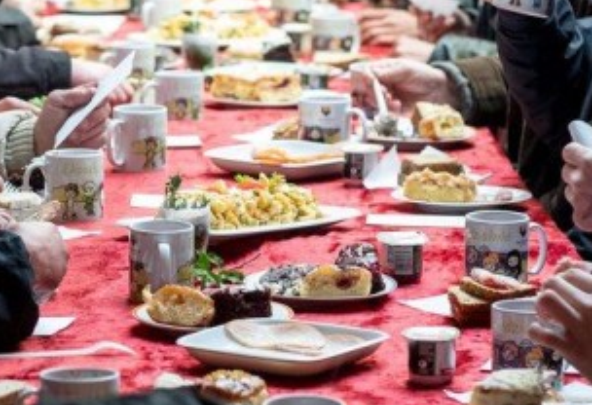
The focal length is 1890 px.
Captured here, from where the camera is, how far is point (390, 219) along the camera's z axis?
11.7 ft

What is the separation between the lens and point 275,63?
517 cm

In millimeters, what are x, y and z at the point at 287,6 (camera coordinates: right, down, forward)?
(-29, -639, 6193)

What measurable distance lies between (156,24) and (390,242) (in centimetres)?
307

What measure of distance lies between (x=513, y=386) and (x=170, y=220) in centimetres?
85

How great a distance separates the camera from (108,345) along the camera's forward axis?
2.67 metres

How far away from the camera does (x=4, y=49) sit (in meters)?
4.90

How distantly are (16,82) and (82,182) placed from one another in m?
1.34

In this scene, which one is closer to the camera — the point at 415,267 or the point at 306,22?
the point at 415,267

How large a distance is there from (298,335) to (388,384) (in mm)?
140

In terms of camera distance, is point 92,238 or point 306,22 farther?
point 306,22

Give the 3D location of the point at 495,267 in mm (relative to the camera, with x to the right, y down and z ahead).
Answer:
(316, 104, 3026)

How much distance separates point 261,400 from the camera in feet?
7.60

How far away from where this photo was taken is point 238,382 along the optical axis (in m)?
2.31

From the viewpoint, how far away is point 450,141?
14.3ft

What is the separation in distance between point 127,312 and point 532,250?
0.80m

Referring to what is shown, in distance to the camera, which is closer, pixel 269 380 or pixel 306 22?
pixel 269 380

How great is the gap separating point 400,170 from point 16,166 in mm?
818

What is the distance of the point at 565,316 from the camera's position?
2.39 meters

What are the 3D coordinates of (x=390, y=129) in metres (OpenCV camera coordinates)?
(0.22, -0.17, 4.43)

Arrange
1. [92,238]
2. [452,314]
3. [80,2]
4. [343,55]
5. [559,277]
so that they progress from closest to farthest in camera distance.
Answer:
[559,277] < [452,314] < [92,238] < [343,55] < [80,2]

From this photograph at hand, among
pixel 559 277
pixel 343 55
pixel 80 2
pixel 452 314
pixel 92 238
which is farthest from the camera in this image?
pixel 80 2

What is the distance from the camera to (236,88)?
483cm
